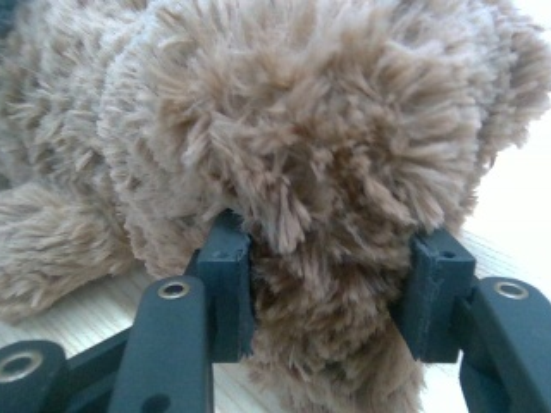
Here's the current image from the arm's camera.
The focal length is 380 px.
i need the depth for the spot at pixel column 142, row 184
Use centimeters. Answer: Approximately 9.8 cm.
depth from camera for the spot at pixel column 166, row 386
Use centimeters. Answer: Approximately 5.0 cm.
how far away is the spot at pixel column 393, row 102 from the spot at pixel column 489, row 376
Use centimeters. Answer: Approximately 5.5 cm.
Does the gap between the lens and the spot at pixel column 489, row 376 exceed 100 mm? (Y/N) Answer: N.
